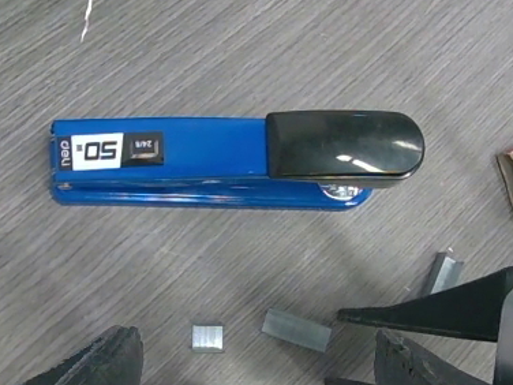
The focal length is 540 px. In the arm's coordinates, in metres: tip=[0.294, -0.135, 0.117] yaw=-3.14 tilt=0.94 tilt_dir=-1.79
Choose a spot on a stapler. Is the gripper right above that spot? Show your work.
Stapler: at (307, 159)
Going straight down, the gripper lands at: (191, 320)
Error right in the image ~ 0.033 m
Error up in the image ~ 0.063 m
Image right, in the arm's axes = (cos(yaw), sin(yaw)) = (cos(-3.14), sin(-3.14)) = (-1.000, -0.002)
Image up, in the arm's axes = (-sin(yaw), cos(yaw)) = (0.002, -1.000)
Move = error right * image right + error up * image up = 0.033 * (-1.000, -0.002) + 0.063 * (0.002, -1.000) = (-0.033, -0.063) m
New position = tip + move = (0.294, -0.135) + (-0.033, -0.063) = (0.261, -0.198) m
Distance to move = sqrt((-0.033)**2 + (-0.063)**2) = 0.071 m
Lined up (within 0.02 m)? 0.071 >= 0.02, so no
